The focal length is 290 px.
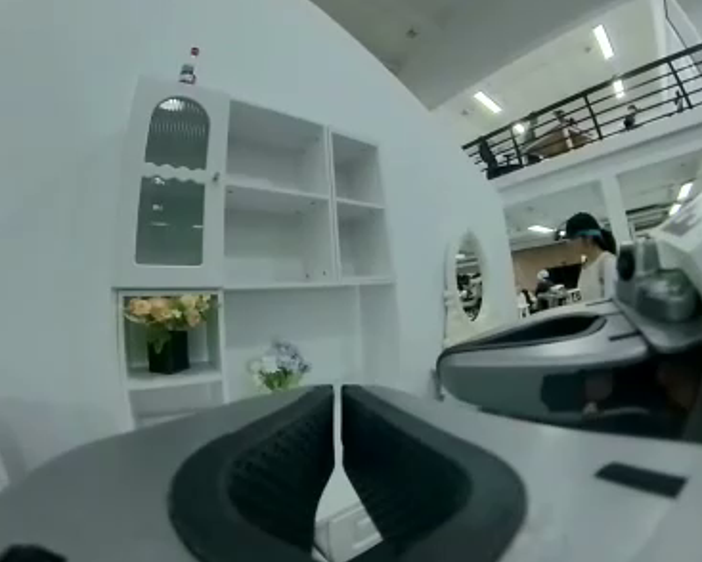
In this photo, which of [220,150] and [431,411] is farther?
[220,150]

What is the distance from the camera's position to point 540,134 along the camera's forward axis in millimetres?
3870

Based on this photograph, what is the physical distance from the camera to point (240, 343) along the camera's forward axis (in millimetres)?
1045

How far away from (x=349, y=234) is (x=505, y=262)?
5.885ft

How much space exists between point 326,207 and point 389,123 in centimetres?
101.1

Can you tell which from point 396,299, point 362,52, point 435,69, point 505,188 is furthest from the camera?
point 435,69

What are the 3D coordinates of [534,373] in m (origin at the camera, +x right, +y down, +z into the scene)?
(0.082, 0.043, 0.118)

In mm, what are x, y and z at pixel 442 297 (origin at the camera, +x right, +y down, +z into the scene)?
(579, 109, 1802)

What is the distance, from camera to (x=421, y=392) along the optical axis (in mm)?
1591

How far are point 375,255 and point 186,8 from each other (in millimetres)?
1518

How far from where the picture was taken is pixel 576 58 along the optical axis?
378.5 cm

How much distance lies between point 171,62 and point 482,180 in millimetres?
2509

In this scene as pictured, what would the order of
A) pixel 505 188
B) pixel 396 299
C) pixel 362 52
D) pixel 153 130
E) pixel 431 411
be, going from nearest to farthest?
pixel 431 411, pixel 153 130, pixel 396 299, pixel 362 52, pixel 505 188

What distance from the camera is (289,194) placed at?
948 millimetres

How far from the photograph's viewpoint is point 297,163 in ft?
3.957

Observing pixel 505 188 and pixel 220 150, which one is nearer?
pixel 220 150

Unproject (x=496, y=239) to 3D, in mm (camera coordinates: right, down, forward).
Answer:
(1276, -335, 2380)

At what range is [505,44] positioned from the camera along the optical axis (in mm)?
3581

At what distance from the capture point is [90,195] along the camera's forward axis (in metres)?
0.728

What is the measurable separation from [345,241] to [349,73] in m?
1.100

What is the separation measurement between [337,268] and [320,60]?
126.3 centimetres

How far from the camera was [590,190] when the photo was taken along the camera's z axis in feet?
11.519

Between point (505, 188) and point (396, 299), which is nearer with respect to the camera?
point (396, 299)
